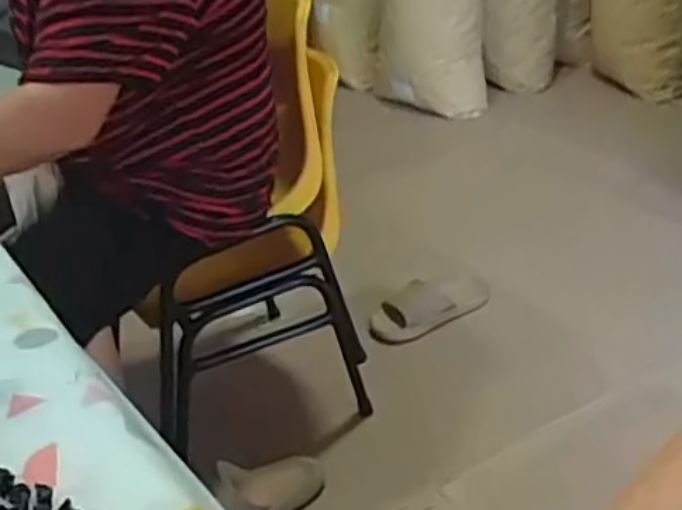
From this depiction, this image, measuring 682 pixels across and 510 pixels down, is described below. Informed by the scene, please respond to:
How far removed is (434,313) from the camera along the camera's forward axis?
154.3 cm

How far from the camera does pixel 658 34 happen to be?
2.12 meters

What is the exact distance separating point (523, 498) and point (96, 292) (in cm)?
73.4

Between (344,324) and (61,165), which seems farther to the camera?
(344,324)

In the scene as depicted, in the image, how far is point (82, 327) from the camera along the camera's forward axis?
1.16 meters

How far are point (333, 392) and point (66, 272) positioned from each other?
503 mm

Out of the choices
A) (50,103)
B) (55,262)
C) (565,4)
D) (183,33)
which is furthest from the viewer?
(565,4)

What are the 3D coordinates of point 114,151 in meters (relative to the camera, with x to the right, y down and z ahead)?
(-0.279, -0.128, 0.999)

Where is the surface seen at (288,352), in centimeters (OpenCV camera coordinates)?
(-8.3, 15.4, 128.0)

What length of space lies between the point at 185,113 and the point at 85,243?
21.4 cm

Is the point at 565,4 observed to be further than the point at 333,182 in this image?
Yes

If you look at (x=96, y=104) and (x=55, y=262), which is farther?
(x=55, y=262)

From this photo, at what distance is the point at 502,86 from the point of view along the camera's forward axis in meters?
2.21

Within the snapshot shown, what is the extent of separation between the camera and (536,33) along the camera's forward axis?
7.286 feet

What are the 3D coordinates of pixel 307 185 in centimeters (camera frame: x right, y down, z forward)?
(-4.6, -9.7, 113.4)

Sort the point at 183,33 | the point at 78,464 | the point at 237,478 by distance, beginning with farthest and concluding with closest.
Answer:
1. the point at 237,478
2. the point at 183,33
3. the point at 78,464

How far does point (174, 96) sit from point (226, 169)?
115 mm

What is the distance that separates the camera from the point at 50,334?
0.61m

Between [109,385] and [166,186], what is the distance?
0.49 meters

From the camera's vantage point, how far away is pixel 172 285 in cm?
110.4

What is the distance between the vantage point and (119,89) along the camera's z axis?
2.967 feet

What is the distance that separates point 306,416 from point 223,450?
15.0 centimetres

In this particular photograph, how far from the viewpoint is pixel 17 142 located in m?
0.89
